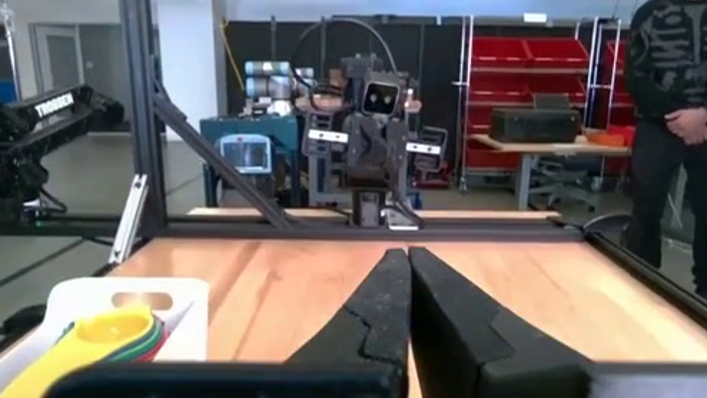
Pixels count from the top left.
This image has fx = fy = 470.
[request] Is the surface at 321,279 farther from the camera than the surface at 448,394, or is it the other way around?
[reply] surface at 321,279
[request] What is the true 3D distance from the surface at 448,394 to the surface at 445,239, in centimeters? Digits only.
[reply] 71.5
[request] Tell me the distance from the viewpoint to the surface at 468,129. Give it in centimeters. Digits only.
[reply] 362.0
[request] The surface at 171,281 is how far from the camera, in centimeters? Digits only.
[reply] 44.4
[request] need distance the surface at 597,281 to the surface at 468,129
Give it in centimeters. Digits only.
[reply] 312.3
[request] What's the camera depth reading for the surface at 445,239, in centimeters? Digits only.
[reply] 77.2
